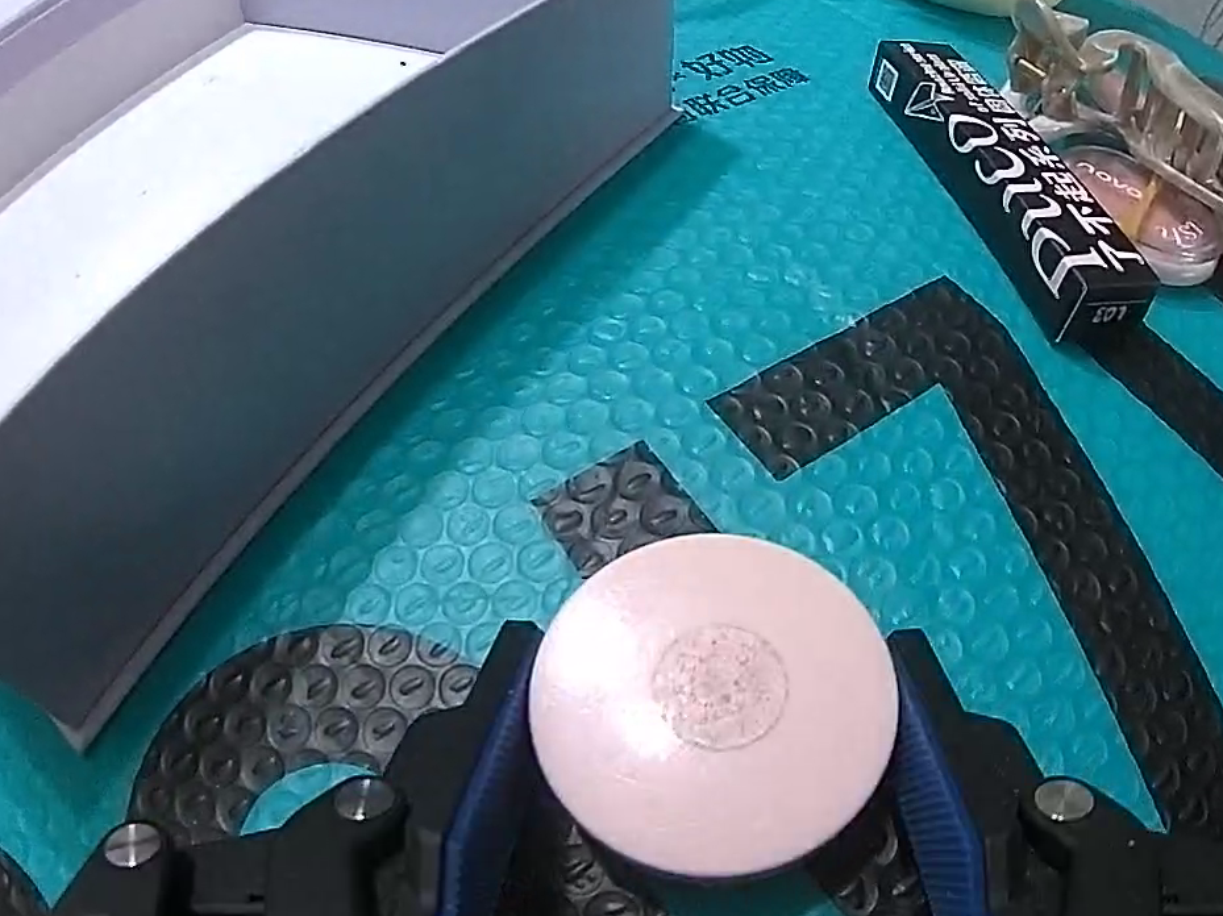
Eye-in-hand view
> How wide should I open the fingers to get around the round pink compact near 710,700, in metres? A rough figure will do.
0.05 m
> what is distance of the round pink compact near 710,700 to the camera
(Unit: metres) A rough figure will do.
0.10 m
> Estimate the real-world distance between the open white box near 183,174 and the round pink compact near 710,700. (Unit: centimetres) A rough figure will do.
23 cm
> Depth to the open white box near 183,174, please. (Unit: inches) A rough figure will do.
8 in
